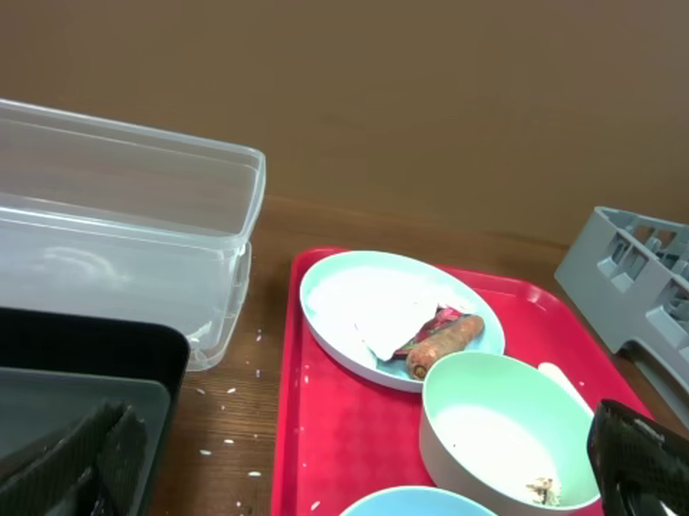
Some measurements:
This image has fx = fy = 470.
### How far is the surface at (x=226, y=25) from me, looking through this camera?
Roughly 20.3 inches

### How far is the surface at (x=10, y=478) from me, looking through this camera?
Roughly 2.6 inches

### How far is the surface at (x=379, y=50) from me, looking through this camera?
Roughly 21.1 inches

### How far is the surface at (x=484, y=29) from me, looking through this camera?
Roughly 20.9 inches

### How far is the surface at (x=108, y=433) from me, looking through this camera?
Roughly 3.4 inches

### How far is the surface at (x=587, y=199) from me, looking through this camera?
Roughly 25.4 inches

